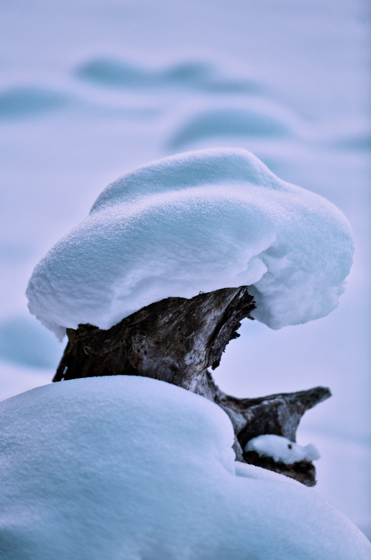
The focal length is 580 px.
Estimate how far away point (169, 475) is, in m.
0.82
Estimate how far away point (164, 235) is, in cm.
95.4
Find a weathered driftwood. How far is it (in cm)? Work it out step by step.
Position in the image: (187, 364)
Opposite edges: (69, 328), (299, 416)
Size in the image = √((299 − 69)² + (416 − 328)²) = 246 px
True size ≈ 46.0 cm
Distance from the camera = focal length × true size ÷ size in the image = 580 × 46.0 ÷ 246 = 108.5 cm
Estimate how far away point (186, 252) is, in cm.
94.1
